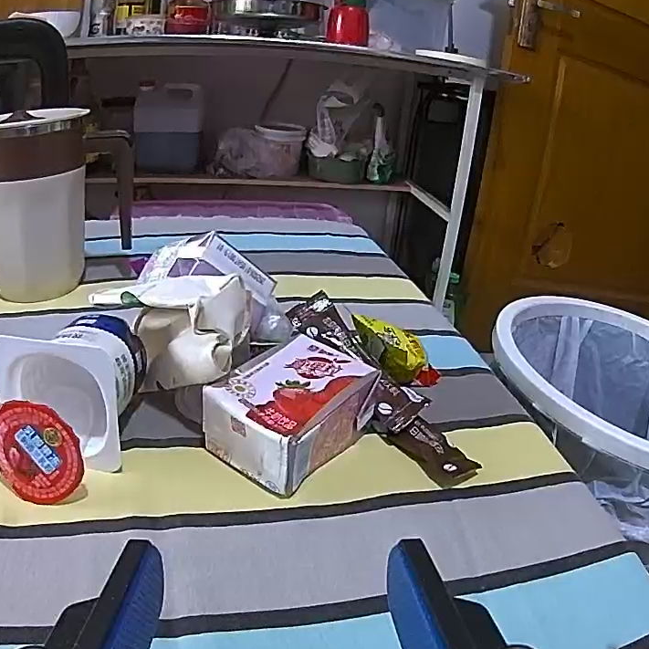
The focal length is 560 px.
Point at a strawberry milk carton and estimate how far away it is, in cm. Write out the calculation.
Pixel: (293, 407)
Endpoints: (223, 460), (350, 356)
Apparent span = sqrt((350 - 223)^2 + (460 - 356)^2) = 164 px
True span ≈ 7.8 cm
Depth = focal length * true span / apparent span = 560 * 7.8 / 164 = 26.6 cm
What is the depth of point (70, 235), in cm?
37.8
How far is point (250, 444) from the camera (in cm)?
23.8
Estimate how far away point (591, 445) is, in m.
0.299
